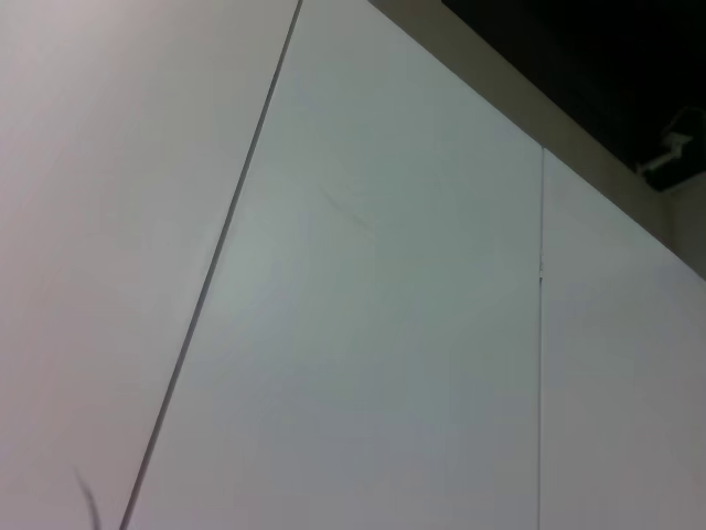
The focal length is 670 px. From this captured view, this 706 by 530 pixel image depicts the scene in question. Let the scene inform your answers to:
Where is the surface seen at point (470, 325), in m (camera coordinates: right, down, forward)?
(0.119, 0.055, 0.642)

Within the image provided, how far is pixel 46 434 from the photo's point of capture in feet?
1.294

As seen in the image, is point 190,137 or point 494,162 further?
point 494,162

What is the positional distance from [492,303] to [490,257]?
0.050m

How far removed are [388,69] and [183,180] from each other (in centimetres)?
29.1

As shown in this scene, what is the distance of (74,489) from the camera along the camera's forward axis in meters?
0.394

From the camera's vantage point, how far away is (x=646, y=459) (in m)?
0.745

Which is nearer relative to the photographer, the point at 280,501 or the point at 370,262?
the point at 280,501

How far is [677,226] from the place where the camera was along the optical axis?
2.183 metres

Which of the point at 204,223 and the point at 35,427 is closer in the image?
the point at 35,427

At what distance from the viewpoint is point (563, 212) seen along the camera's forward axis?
81.0cm

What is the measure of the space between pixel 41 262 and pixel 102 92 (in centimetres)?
13.8

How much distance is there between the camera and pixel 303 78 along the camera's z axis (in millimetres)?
614

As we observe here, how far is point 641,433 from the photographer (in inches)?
29.76

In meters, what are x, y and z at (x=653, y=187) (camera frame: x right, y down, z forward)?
(1.005, -0.264, 2.215)

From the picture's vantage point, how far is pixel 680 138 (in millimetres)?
2099

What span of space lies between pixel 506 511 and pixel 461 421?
86mm

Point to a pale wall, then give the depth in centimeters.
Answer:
(353, 310), 56.0 centimeters
